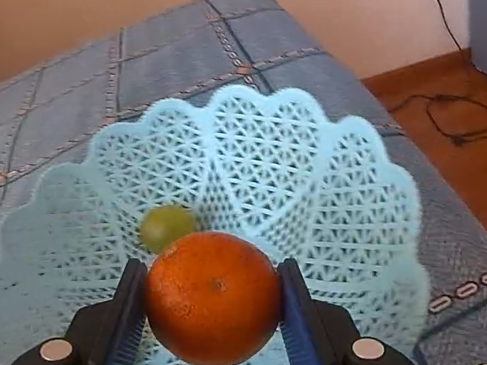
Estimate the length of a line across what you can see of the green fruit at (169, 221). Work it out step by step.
Physical size ≈ 2.8 cm
Opposite edges: (139, 241), (188, 210)
Size in the image = √((188 - 139)² + (241 - 210)²) = 58 px
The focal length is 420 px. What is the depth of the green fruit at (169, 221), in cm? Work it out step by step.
Distance = focal length · physical size / size in the image = 420 · 2.8 / 58 = 20.3 cm
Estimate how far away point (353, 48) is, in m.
1.245
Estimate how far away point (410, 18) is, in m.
1.196
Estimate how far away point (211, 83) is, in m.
0.336
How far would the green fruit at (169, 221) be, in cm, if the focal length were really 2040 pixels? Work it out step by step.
Distance = focal length · physical size / size in the image = 2040 · 2.8 / 58 = 98.5 cm
